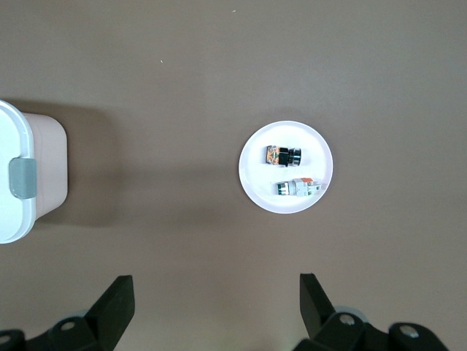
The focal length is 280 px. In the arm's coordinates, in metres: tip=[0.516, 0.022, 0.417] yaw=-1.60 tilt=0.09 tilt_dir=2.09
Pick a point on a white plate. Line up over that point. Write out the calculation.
White plate: at (260, 177)
Where the gripper would land: (243, 172)
Gap right in the image ≈ 0.033 m
Gap up in the image ≈ -0.011 m
Image right, in the arm's axes = (cos(yaw), sin(yaw)) = (cos(-1.60), sin(-1.60)) = (-0.029, -1.000)
Image up, in the arm's axes = (-sin(yaw), cos(yaw)) = (1.000, -0.029)
Move = gap right * image right + gap up * image up = 0.033 * (-0.029, -1.000) + (-0.011) * (1.000, -0.029) = (-0.012, -0.033) m
Goal = tip + move = (0.516, 0.022) + (-0.012, -0.033) = (0.504, -0.011) m
Distance to move = sqrt((-0.012)^2 + (-0.033)^2) = 0.035 m
Already lined up (within 0.02 m)? 0.035 >= 0.02, so no
